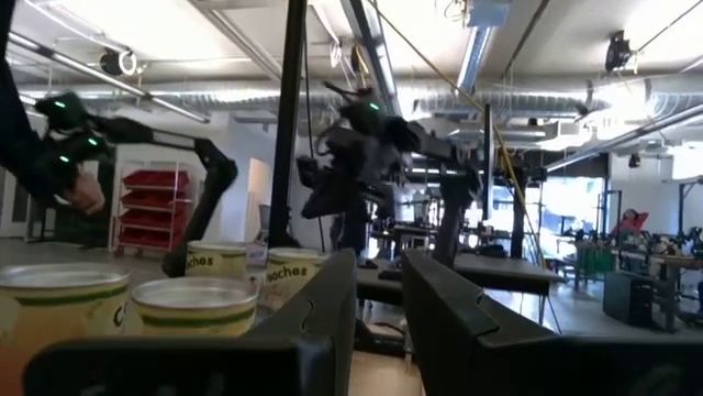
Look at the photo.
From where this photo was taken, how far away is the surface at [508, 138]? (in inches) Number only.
232.4
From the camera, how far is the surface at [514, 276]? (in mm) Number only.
1058
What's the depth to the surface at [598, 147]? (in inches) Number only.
210.3
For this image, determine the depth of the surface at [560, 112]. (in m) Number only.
4.699
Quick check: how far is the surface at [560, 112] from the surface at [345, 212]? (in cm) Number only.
513.6
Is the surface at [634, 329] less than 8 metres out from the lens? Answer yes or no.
Yes.
